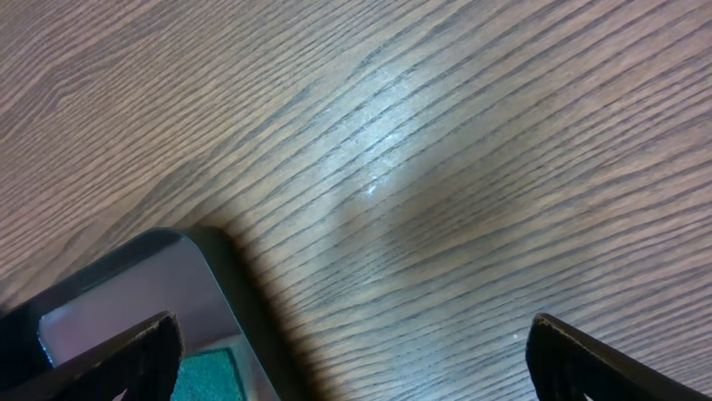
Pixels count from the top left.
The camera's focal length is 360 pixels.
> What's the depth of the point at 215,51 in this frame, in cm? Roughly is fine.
From the viewpoint of this photo, the point at 215,51 is 22 cm away.
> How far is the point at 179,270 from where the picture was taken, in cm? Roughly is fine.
In this image, the depth of the point at 179,270 is roughly 24 cm.
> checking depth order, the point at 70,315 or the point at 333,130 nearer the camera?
Of the point at 70,315 and the point at 333,130, the lower depth value goes to the point at 333,130.
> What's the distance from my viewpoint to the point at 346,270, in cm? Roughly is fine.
The distance from the camera to the point at 346,270 comes out to 22 cm.
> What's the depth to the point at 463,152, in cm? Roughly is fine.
From the viewpoint of this photo, the point at 463,152 is 20 cm away.
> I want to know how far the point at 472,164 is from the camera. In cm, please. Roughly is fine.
The estimated depth of the point at 472,164 from the camera is 20 cm.
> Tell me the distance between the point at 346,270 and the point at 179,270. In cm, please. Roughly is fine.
Between the point at 346,270 and the point at 179,270, the distance is 11 cm.
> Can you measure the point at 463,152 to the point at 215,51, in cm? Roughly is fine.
distance from the point at 463,152 to the point at 215,51 is roughly 16 cm
